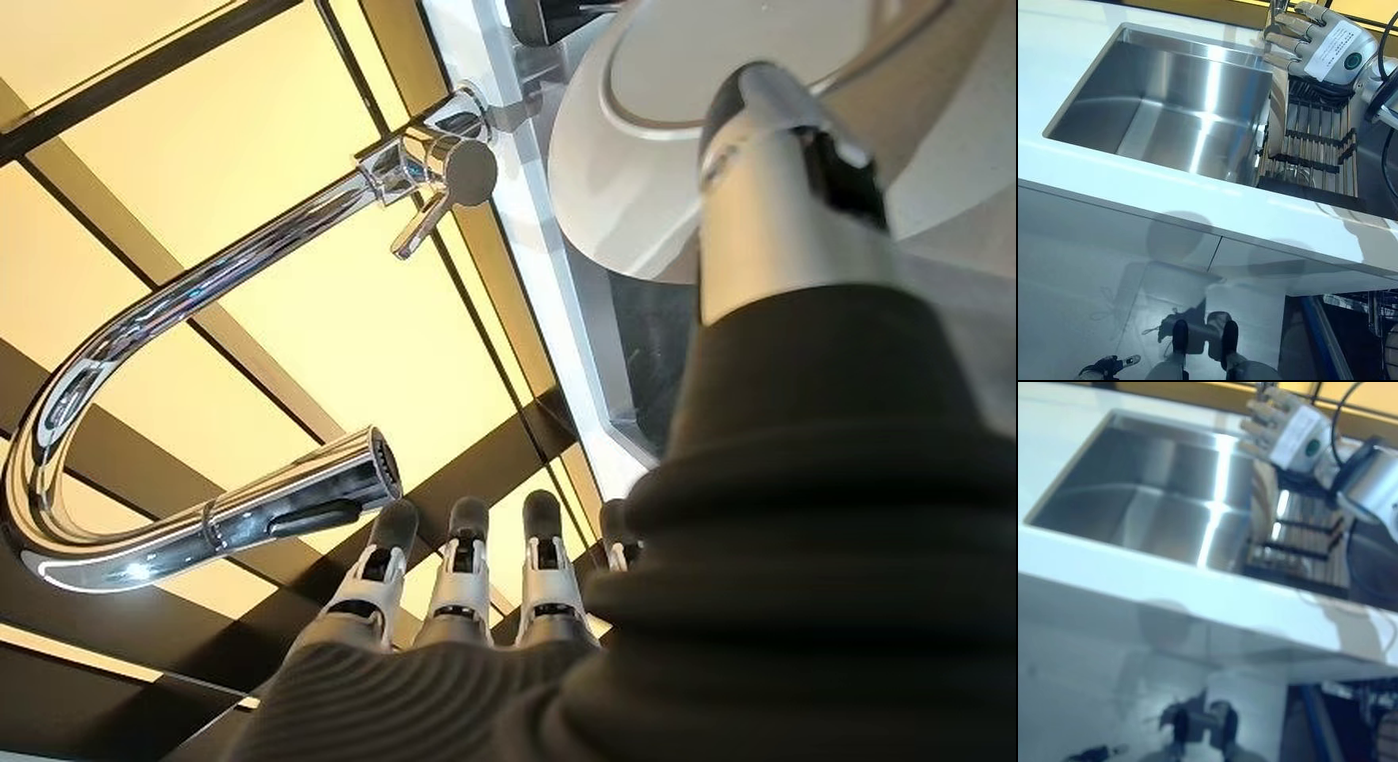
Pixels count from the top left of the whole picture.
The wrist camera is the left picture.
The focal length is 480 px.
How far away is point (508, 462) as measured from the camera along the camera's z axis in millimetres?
875

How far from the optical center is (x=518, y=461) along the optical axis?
0.876m

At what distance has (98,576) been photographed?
9.38 inches
